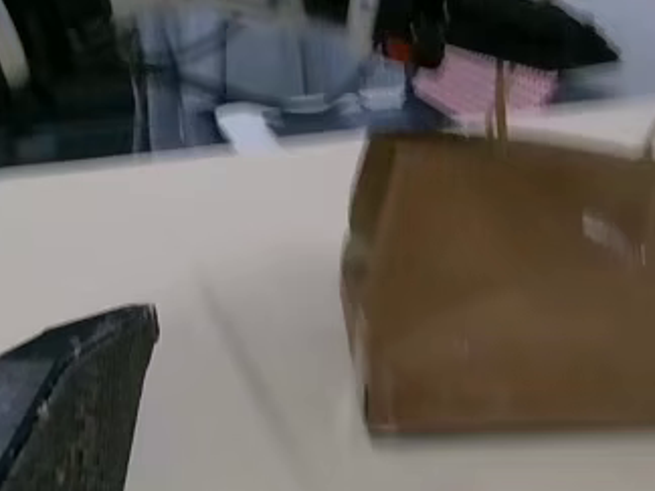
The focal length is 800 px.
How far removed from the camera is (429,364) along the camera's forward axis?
1.221 ft

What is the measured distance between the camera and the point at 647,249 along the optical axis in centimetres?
37.1

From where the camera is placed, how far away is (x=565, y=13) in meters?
0.350

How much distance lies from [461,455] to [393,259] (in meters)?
0.099

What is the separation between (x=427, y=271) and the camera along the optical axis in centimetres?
36.7

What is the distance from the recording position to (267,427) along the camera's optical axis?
39.3cm

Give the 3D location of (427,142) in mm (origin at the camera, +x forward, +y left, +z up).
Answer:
(357, -45, 46)

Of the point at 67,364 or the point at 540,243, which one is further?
the point at 540,243

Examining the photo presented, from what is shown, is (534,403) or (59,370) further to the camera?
(534,403)

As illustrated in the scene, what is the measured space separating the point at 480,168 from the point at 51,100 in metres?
0.189

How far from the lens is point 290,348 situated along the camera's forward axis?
452 millimetres

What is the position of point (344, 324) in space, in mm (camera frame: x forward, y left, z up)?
(472, -11, -47)

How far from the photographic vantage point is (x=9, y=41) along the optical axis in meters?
0.311

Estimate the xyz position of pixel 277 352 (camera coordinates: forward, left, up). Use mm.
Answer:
(448, 27, -60)

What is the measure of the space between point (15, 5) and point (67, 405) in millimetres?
278

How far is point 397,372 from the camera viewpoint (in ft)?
1.220

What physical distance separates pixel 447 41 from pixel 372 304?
0.123m

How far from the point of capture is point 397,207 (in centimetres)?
36.0

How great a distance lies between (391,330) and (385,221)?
51 millimetres

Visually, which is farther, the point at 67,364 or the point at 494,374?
the point at 494,374

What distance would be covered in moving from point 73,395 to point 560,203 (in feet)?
1.054
